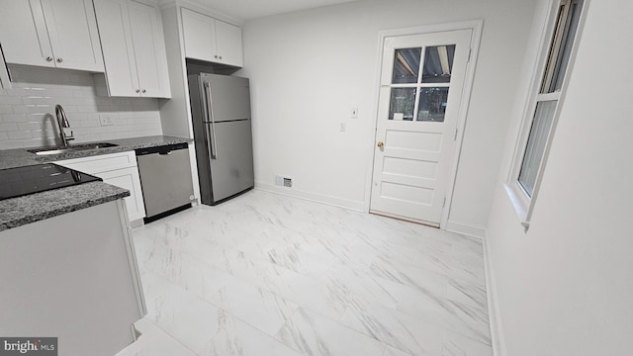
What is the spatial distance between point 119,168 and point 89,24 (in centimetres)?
140

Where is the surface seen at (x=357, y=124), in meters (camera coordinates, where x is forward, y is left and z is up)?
(3.12, -0.50, 0.65)

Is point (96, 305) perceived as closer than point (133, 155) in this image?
Yes

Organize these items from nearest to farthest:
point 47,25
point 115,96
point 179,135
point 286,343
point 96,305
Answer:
point 96,305 → point 286,343 → point 47,25 → point 115,96 → point 179,135

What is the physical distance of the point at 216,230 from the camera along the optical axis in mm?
2781

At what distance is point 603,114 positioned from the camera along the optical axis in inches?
30.2

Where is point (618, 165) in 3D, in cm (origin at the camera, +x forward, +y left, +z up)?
(65, -76, 3)

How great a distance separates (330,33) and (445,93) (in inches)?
58.4

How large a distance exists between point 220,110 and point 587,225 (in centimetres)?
335

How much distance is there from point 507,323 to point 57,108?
12.9ft

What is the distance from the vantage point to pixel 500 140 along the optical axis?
2.46m

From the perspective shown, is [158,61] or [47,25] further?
[158,61]

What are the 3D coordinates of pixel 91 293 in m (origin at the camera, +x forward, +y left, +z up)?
(1.22, 1.06, -0.54)

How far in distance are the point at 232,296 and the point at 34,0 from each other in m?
2.92

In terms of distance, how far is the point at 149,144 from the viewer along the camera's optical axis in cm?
275

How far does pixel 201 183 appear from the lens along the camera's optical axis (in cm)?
343

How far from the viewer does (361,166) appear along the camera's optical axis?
3215 millimetres

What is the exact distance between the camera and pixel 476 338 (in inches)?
60.4

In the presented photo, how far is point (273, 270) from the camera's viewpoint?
2.14 meters

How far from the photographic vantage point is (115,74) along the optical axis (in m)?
2.69

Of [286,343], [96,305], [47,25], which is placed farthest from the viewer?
[47,25]

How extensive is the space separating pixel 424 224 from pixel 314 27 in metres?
2.69

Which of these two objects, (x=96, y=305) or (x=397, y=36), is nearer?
(x=96, y=305)
